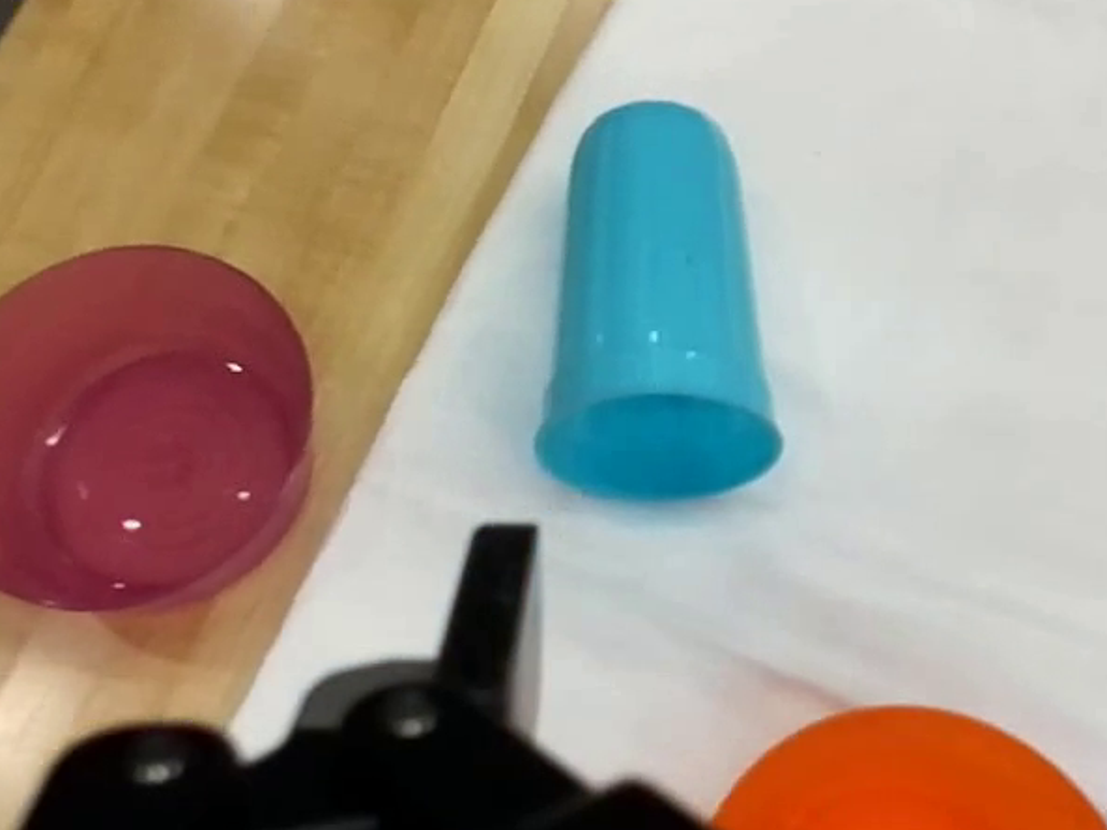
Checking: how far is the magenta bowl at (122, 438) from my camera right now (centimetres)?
Maybe 48.3 centimetres.

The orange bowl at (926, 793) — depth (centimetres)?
38.8 centimetres, roughly.

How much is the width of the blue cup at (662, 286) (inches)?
The blue cup at (662, 286): about 2.5 inches.

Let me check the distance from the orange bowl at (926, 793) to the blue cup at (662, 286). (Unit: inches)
About 6.6 inches.

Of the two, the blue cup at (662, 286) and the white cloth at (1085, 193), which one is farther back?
The more distant is the white cloth.

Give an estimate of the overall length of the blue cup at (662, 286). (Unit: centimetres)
13.3 centimetres.

